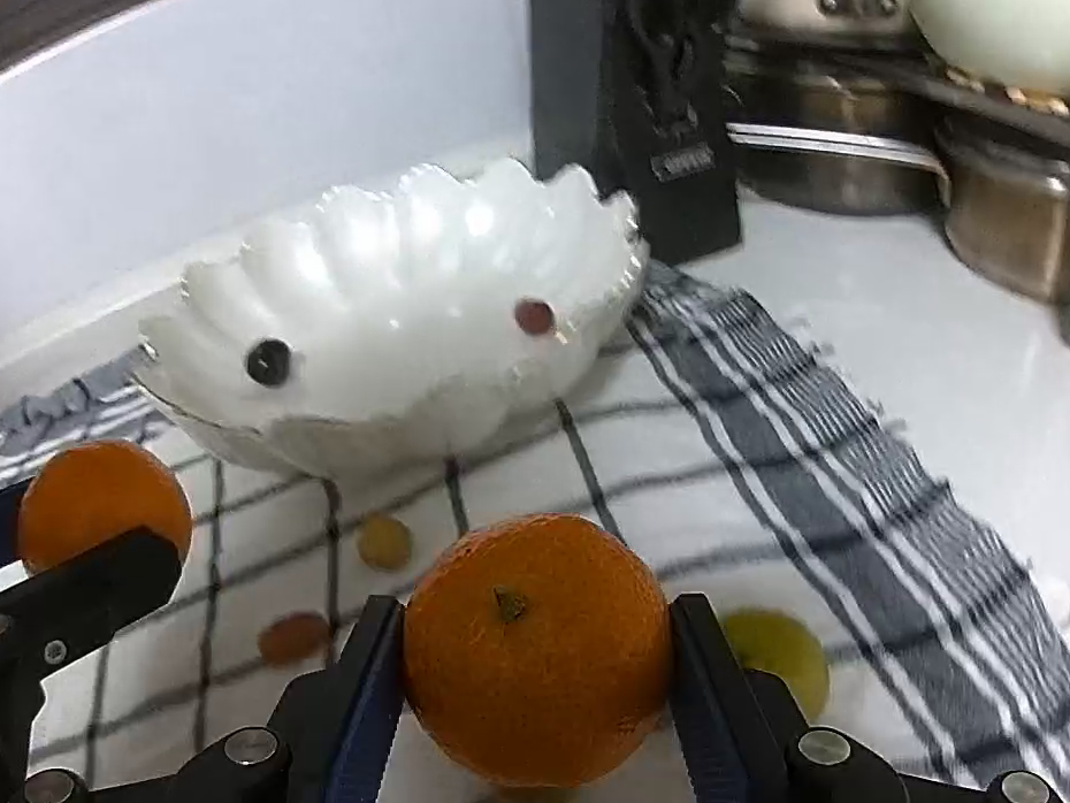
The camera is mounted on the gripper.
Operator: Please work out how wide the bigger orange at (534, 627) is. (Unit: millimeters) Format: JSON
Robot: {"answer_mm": 42}
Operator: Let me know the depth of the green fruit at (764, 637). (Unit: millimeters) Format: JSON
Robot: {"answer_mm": 188}
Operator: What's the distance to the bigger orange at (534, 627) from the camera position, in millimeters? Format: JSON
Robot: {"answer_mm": 100}
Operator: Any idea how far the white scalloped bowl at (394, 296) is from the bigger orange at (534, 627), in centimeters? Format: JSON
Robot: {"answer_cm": 39.1}
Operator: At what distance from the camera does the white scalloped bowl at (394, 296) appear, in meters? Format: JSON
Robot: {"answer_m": 0.462}
